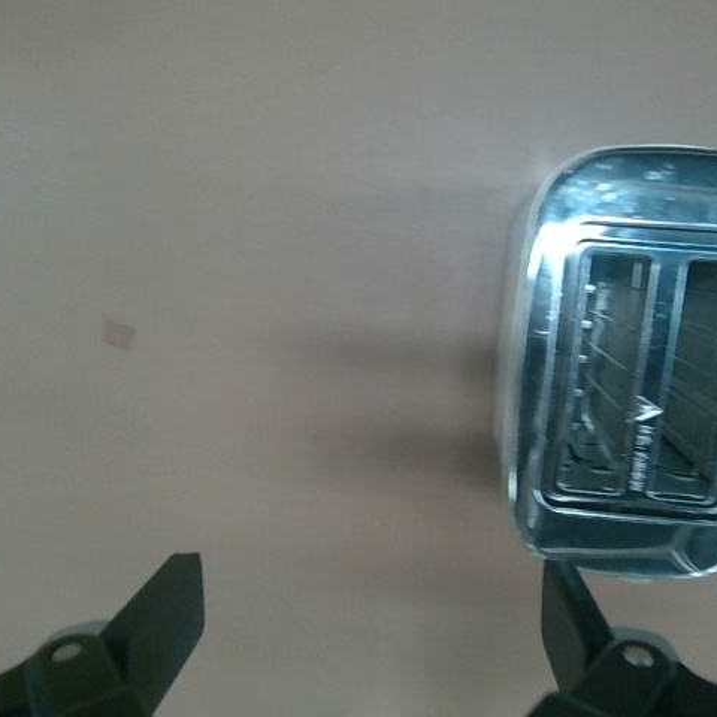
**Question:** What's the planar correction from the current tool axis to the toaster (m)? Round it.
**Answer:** 0.15 right, 0.02 up

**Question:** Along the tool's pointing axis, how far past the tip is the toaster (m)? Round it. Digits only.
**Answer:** 0.17

